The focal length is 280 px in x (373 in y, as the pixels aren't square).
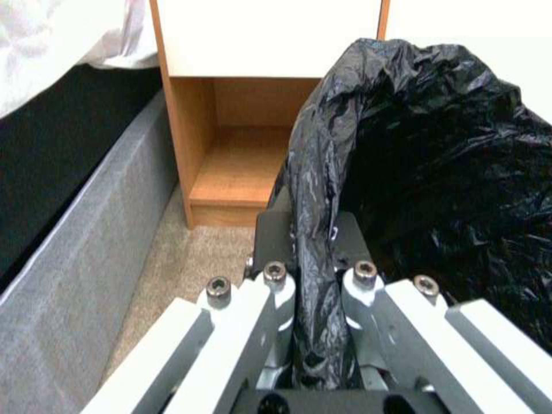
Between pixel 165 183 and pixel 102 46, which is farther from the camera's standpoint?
pixel 165 183

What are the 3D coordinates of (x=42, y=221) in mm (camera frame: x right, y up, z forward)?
(-311, -17, 374)

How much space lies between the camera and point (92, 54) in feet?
1.428

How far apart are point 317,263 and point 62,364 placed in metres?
0.396

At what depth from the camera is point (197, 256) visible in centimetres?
61.7

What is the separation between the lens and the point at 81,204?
0.429 meters

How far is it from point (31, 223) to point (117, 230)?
12.7 centimetres

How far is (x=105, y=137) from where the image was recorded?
0.513 meters

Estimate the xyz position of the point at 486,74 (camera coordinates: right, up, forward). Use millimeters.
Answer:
(121, 55, 157)

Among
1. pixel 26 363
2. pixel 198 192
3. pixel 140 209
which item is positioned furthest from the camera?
pixel 198 192

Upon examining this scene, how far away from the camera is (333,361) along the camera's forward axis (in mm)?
87

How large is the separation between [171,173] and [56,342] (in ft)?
1.462

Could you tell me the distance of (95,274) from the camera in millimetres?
414

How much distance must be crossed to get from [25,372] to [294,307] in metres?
0.353

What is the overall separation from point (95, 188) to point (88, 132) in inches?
2.85

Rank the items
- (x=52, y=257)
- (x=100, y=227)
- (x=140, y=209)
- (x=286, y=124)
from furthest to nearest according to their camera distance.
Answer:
(x=286, y=124) > (x=140, y=209) > (x=100, y=227) > (x=52, y=257)

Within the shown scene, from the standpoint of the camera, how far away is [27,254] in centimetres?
35.3

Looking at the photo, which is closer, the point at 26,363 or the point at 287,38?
the point at 26,363

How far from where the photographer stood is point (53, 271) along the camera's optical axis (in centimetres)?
34.6

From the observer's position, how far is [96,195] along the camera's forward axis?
44.7cm

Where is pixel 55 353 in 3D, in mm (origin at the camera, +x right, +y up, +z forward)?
(-262, -135, 334)

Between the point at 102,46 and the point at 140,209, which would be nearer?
the point at 102,46

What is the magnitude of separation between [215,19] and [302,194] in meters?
0.432
